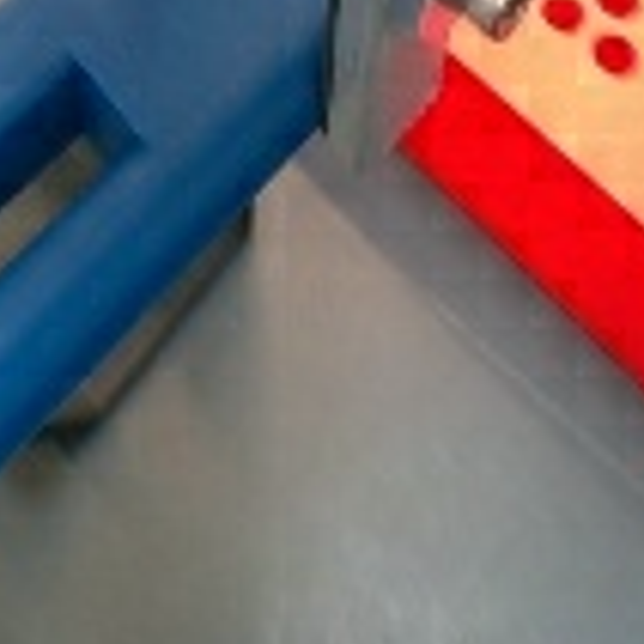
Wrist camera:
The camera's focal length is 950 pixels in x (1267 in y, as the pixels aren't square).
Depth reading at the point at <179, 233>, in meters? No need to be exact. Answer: 0.12
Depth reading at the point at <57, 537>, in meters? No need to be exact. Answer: 0.29
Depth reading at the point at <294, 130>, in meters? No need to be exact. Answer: 0.13
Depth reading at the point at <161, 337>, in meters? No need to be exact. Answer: 0.31
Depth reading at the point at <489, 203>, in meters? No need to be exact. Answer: 0.33
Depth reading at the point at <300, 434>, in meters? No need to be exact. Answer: 0.31
